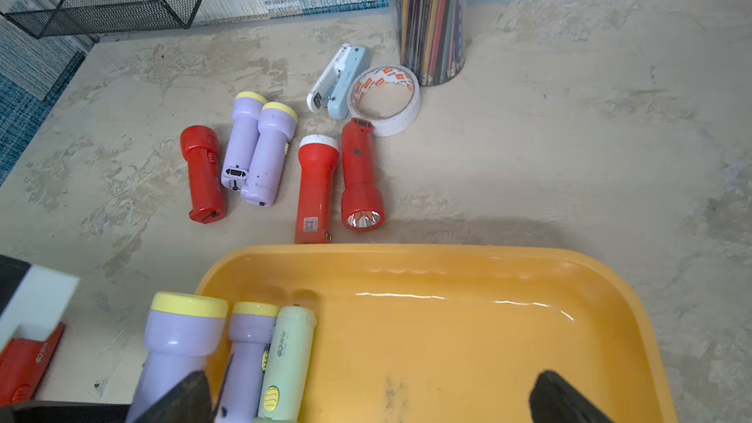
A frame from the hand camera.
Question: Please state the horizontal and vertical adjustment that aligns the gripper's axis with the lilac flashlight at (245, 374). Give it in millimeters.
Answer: Left 116 mm, then down 171 mm.

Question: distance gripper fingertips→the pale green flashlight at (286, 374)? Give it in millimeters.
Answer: About 223 mm.

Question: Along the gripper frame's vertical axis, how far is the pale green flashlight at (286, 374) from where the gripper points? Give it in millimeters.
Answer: Down 162 mm.

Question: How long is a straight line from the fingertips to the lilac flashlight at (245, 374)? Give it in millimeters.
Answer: About 250 mm.

